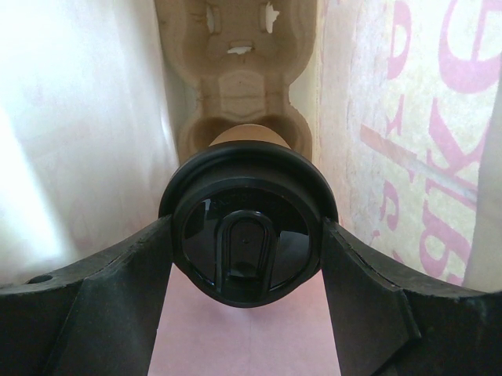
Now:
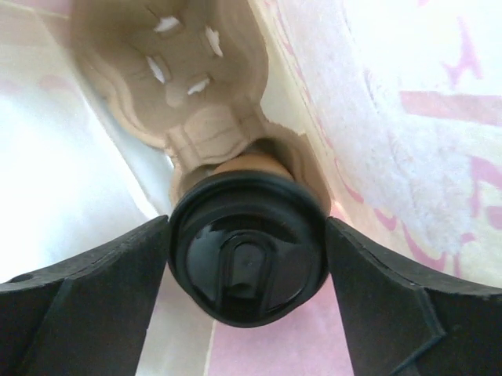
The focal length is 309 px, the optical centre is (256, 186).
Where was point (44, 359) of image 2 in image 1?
on the gripper
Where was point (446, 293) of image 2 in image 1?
on the gripper
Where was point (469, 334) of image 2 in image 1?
on the gripper
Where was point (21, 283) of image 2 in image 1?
on the gripper
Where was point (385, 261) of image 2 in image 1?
on the gripper
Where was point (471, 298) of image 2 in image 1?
on the gripper
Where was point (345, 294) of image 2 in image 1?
on the gripper
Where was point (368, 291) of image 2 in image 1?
on the gripper
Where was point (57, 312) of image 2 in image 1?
on the gripper
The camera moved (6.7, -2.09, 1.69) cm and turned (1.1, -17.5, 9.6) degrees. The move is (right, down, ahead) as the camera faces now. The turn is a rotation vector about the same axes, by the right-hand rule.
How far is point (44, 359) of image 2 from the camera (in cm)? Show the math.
Same point in image 1: it moves with the camera, so can't triangulate
Depth by eye ≈ 6.6 cm
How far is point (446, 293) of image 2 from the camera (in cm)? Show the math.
Same point in image 1: it moves with the camera, so can't triangulate
Depth by eye ≈ 5.7 cm
